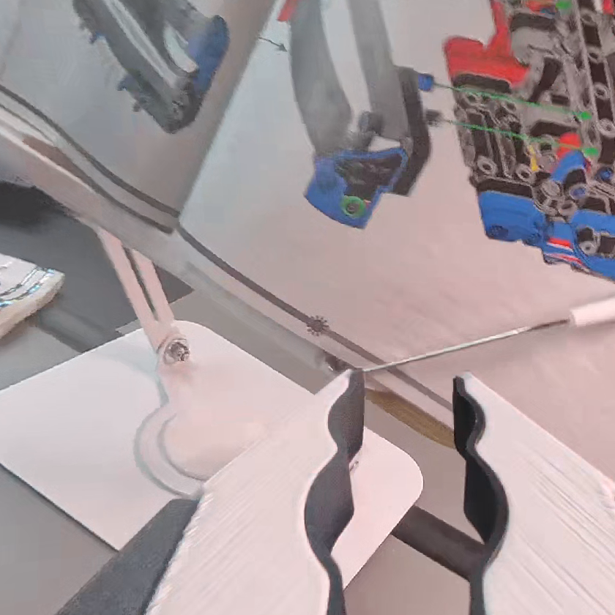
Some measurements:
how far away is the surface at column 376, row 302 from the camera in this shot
I'd say 18.0cm.
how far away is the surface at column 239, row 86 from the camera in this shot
I'd say 20.6cm.
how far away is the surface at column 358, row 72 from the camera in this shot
I'd say 18.3cm.
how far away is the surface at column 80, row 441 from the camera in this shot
I'd say 35.0cm.
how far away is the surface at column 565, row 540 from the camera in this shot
I'd say 7.5cm.
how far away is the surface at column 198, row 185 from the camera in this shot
I'd say 20.7cm.
